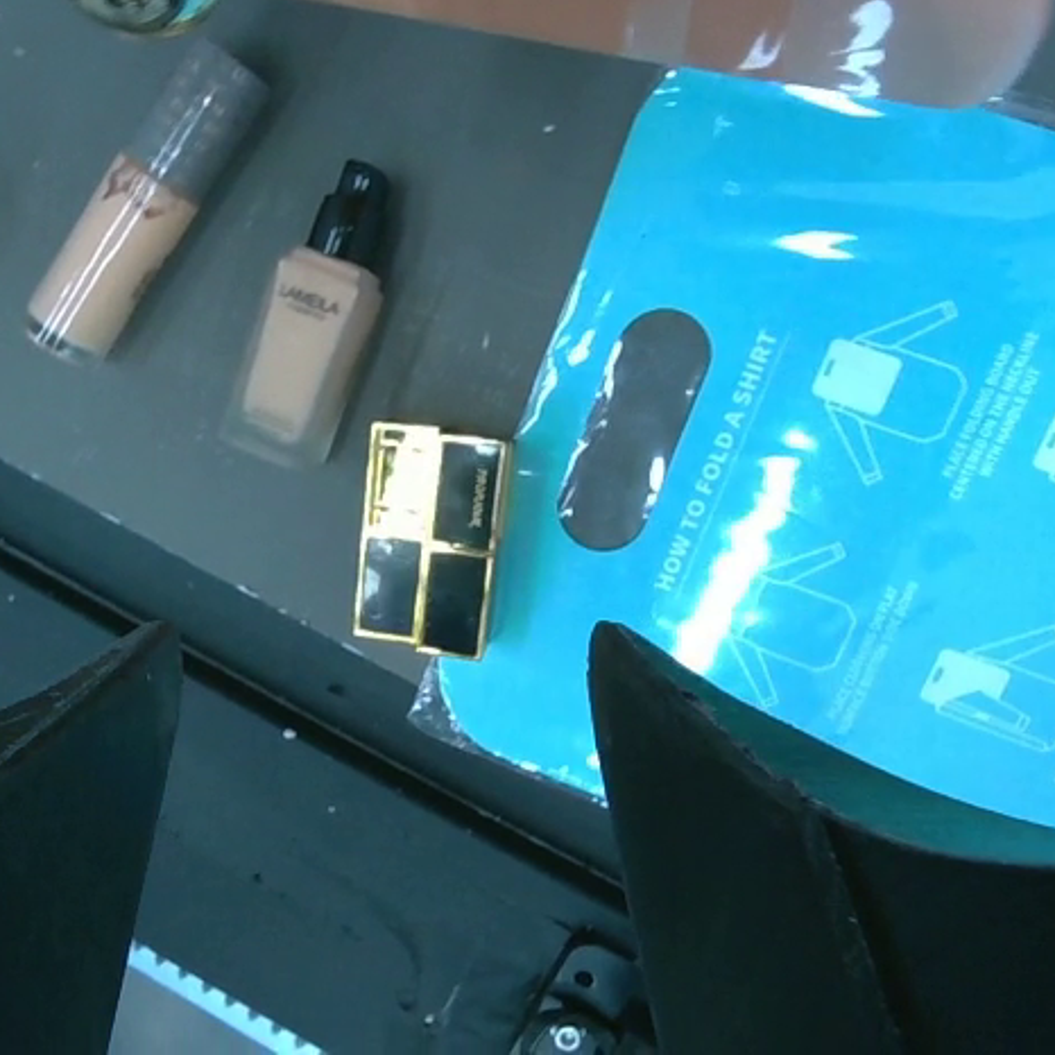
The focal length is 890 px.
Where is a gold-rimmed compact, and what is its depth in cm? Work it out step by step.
Location: (438, 483)
Edge pixels: (415, 648), (442, 434)
Apparent size = sqrt((442 - 415)^2 + (648 - 434)^2) = 216 px
Physical size: about 7.3 cm
Distance from the camera = focal length * physical size / apparent size = 890 * 7.3 / 216 = 30.1 cm
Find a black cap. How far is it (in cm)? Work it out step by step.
Location: (347, 229)
Edge pixels: (340, 259), (371, 165)
Apparent size = sqrt((371 - 340)^2 + (259 - 165)^2) = 99 px
Physical size: about 3.1 cm
Distance from the camera = focal length * physical size / apparent size = 890 * 3.1 / 99 = 27.9 cm
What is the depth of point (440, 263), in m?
0.31
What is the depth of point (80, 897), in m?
0.10
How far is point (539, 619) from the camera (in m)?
0.32
